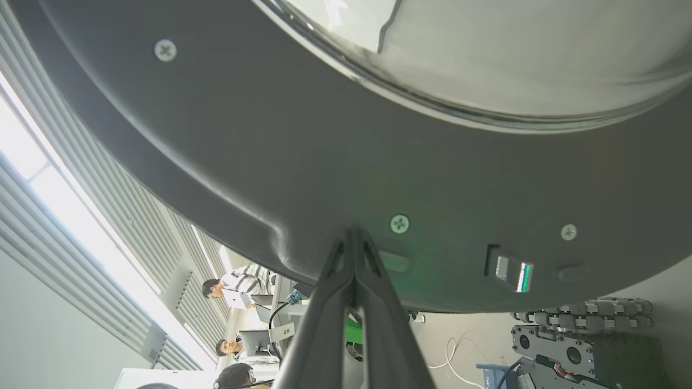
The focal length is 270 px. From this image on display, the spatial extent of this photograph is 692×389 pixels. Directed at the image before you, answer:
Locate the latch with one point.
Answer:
[511, 269]

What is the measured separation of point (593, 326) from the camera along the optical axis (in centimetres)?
32.4

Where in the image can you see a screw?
[399, 222]

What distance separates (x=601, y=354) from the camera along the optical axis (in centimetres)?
31.5

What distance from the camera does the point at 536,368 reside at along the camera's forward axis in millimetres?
432

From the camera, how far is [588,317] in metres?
0.328

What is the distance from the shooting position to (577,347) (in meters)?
0.336
